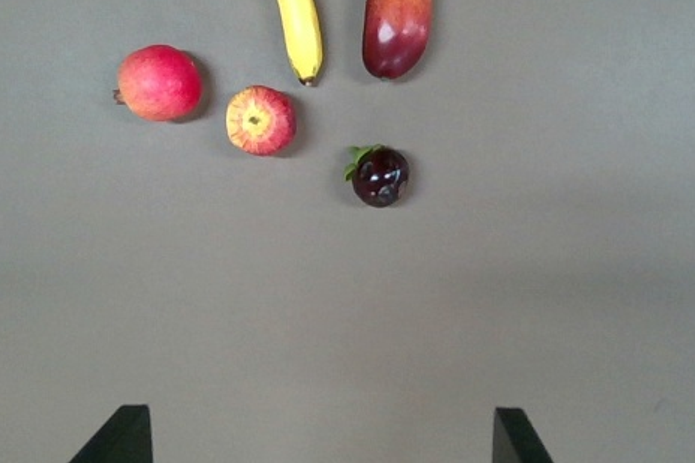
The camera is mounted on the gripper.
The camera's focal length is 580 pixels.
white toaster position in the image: white toaster not found
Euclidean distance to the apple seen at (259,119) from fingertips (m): 0.433
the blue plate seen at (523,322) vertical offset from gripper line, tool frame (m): not visible
